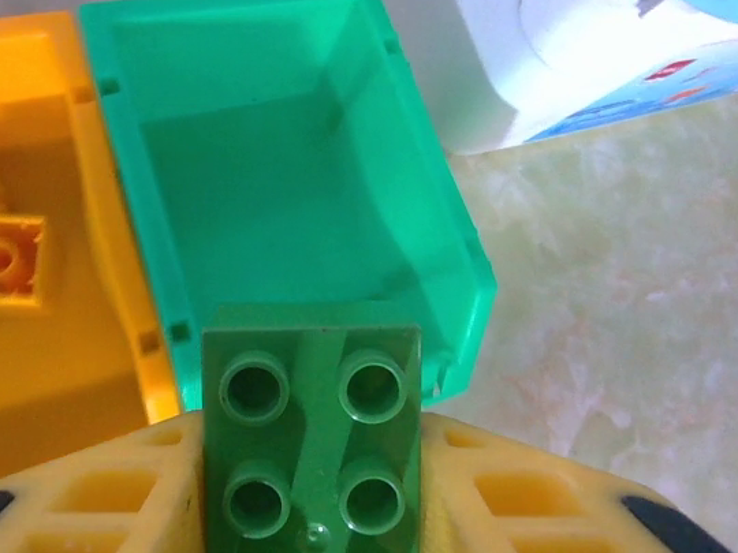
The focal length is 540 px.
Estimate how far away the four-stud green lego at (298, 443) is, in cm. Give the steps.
Physical span ~ 3.0 cm
Edges: (204, 443), (420, 443)
Span in the image = 420 - 204 = 216 px
Depth = focal length * physical span / span in the image = 540 * 3.0 / 216 = 7.5 cm
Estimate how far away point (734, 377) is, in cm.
31.2
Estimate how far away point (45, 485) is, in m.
0.06
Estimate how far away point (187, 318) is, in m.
0.17
